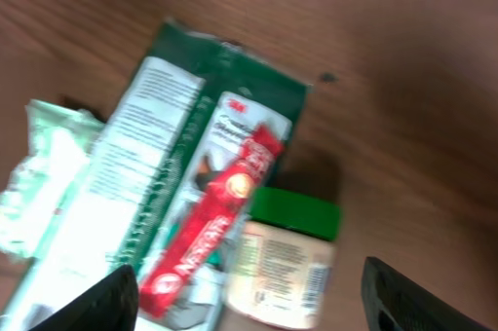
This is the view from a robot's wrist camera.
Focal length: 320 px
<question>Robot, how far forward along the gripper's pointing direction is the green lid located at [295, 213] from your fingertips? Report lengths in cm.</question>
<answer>10.3 centimeters.</answer>
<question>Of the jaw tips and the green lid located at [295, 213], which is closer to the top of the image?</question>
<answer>The green lid located at [295, 213].</answer>
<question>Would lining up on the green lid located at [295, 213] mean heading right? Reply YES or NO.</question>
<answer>YES.</answer>
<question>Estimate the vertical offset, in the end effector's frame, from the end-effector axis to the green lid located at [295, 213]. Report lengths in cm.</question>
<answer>3.7 centimeters down.</answer>
